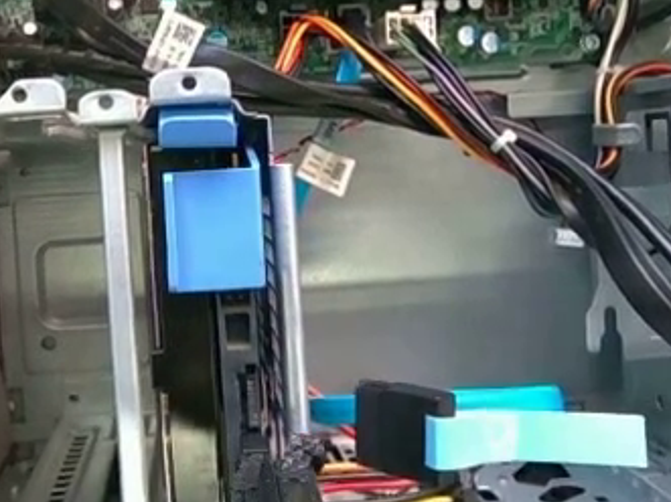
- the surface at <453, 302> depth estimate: 351 millimetres.
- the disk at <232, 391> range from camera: 182 millimetres.
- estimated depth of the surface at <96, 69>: 244 millimetres.
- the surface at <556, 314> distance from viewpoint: 360 millimetres.
